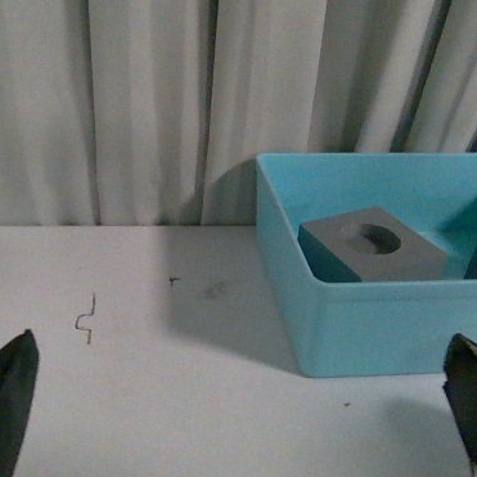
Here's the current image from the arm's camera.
Project the fingertip-to-round-recessed gray cube at [356, 246] vector onto the approach axis: how long is it? (Unit: centimetres) A rough figure will do. Number only. 31
Please say if the blue box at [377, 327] is on the left or right of the tool. right
Approach-axis distance from fingertips to the blue box, please. (Unit: centimetres) A rough figure will do. Number only. 22
Which way should the end effector shift to line up with the round-recessed gray cube at [356, 246], left or right? right
